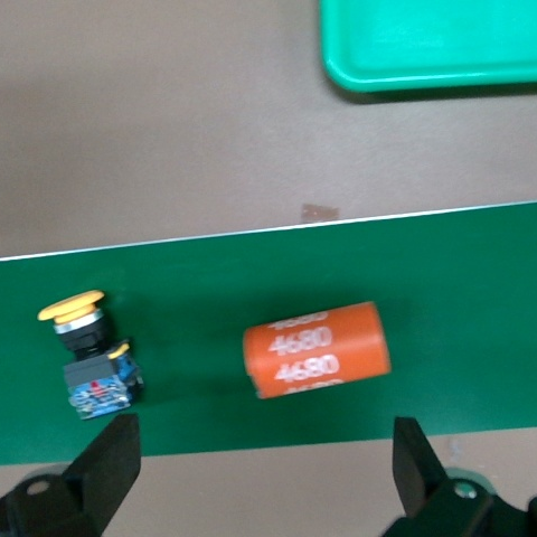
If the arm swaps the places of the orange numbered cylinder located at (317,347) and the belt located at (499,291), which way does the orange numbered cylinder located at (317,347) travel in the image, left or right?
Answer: Right.
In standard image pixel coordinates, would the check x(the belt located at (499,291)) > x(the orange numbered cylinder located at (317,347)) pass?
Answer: Yes.
